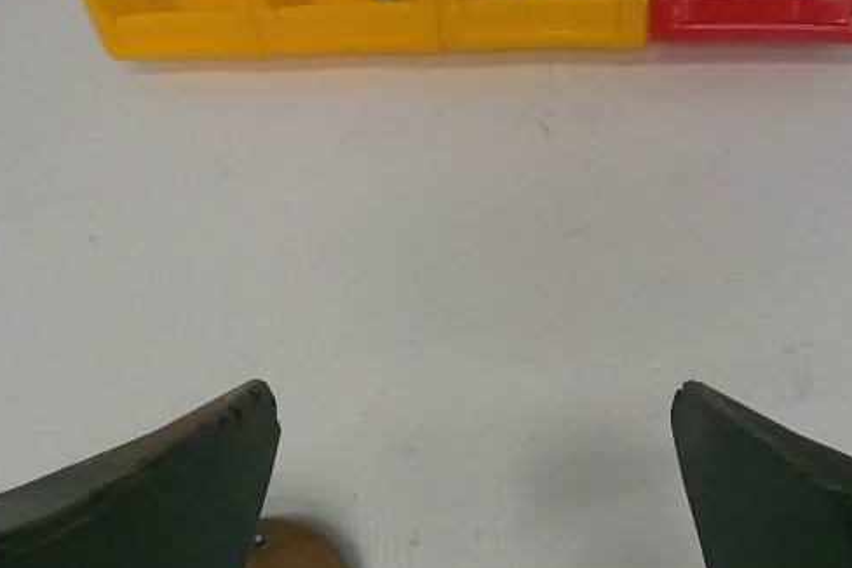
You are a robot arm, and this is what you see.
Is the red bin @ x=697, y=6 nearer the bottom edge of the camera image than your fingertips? No.
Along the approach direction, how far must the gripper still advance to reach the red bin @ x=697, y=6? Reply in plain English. The along-axis distance from the fingertips to the red bin works out to 27.8 centimetres.
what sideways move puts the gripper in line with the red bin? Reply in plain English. Taken left-right from the claw, the red bin is located 11.7 centimetres to the right.
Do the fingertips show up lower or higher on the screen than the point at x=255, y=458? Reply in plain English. The fingertips are higher in the picture.
